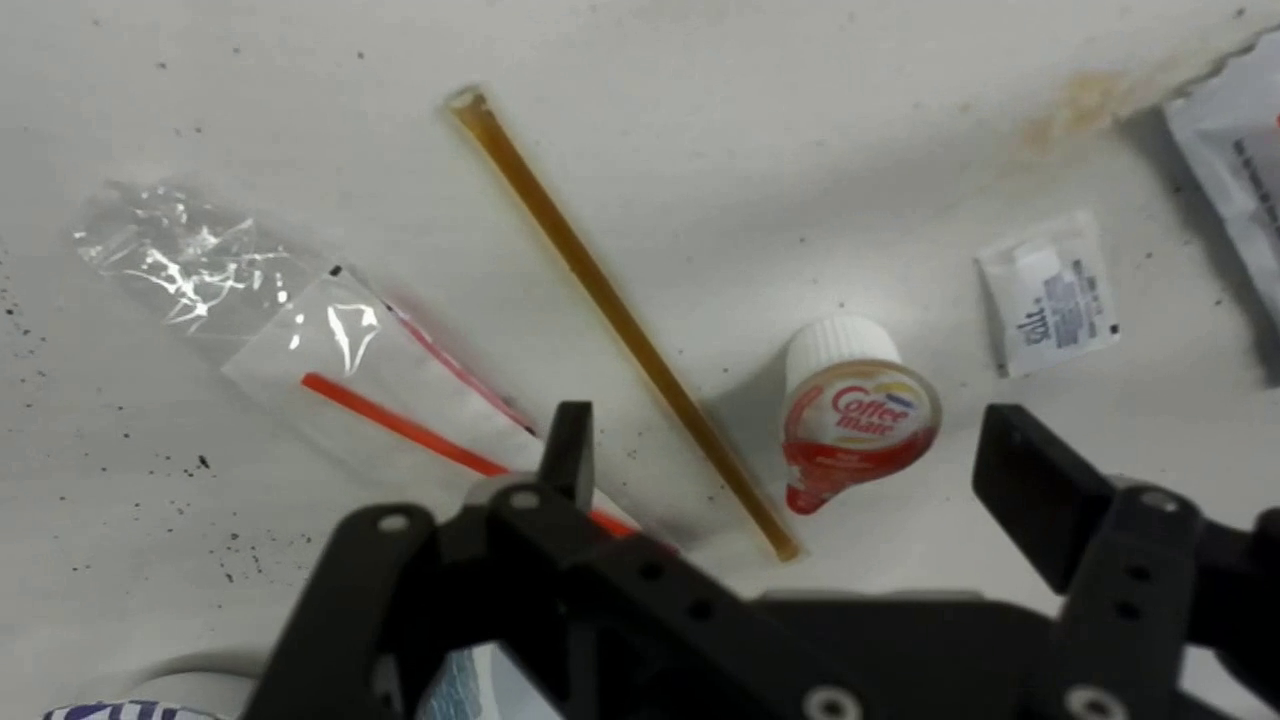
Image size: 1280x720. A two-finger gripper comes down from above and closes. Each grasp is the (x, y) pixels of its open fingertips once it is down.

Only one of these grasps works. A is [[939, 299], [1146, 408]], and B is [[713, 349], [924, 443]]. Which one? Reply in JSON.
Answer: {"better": "B", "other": "finger_hits_object"}

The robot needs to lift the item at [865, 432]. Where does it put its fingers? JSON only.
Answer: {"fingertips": [[683, 377], [1022, 339]]}

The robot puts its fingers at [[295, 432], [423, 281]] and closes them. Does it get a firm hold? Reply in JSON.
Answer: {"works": true}

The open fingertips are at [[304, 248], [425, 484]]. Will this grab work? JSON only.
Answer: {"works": false, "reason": "slips"}

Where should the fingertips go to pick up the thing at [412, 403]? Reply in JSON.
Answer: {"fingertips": [[301, 438], [433, 285]]}

